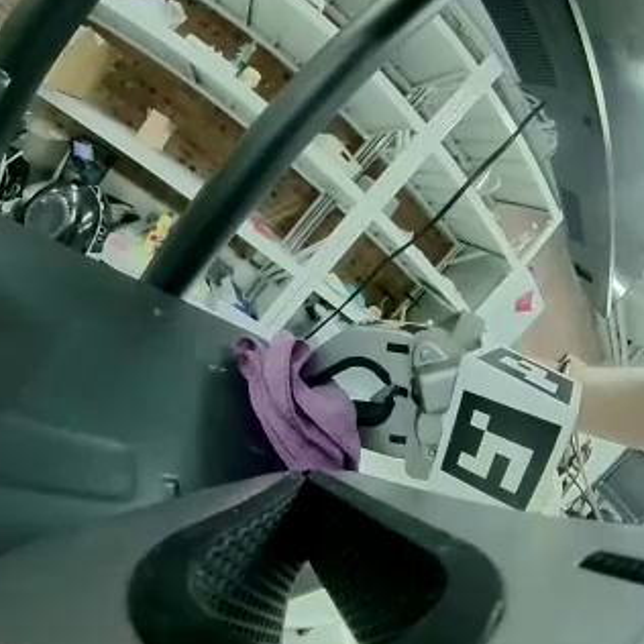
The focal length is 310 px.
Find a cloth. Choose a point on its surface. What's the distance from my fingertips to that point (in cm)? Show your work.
Where the fingertips would meet: pixel (316, 464), depth ≈ 11.0 cm
Cloth: pixel (294, 404), depth ≈ 21.7 cm
Ahead = object depth - fingertip depth = 21.7 - 11.0 = 10.7 cm
Right of the fingertips ≈ -0.9 cm
Down from the fingertips ≈ 0.5 cm
Total distance = sqrt(ahead^2 + right^2 + down^2) = sqrt(10.7^2 + (-0.9)^2 + 0.5^2) = 10.7 cm
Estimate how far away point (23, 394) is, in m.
0.112
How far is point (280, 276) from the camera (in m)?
2.023
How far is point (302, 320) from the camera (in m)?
1.715
